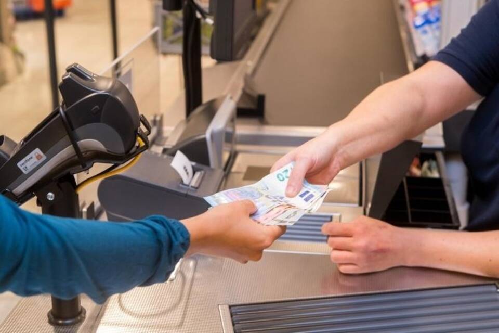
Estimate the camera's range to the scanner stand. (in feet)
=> 4.9 ft, roughly.
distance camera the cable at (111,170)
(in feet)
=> About 4.9 ft.
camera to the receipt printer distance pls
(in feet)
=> The receipt printer sits about 5.9 ft away.
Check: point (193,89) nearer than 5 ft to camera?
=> No
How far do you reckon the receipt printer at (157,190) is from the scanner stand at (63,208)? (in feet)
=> ~1.1 ft
